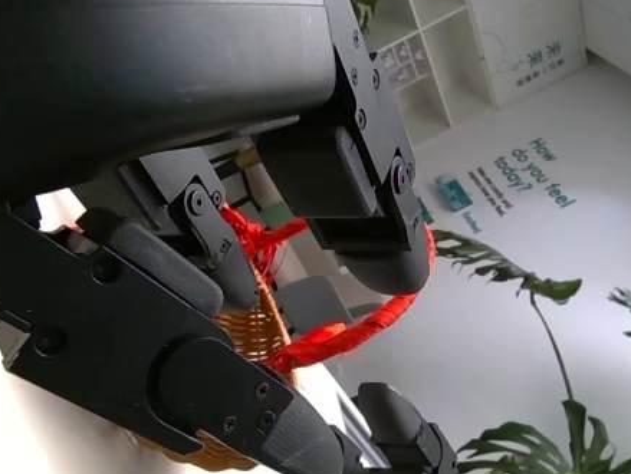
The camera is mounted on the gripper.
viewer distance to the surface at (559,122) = 3.7 meters
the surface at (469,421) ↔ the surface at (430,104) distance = 2.3 meters
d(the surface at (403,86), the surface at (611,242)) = 1.8 meters
